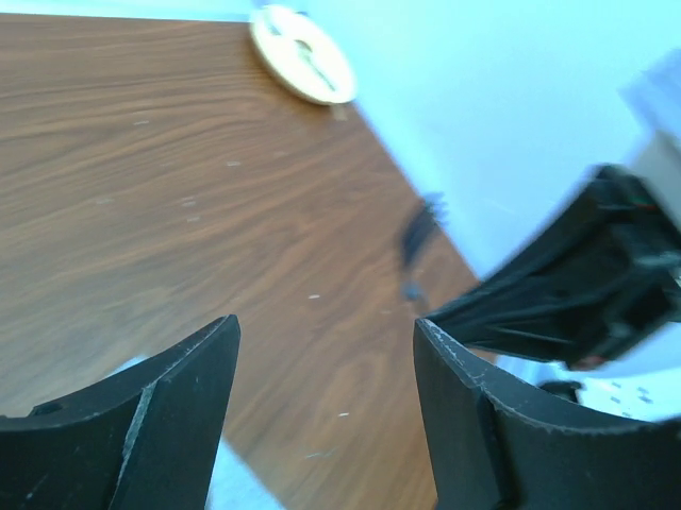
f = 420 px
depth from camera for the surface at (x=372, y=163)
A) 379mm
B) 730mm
B) 730mm
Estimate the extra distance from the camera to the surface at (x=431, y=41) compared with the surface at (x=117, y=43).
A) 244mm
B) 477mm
A) 244mm
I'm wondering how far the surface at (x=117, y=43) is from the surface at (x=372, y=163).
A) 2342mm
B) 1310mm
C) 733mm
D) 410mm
D) 410mm
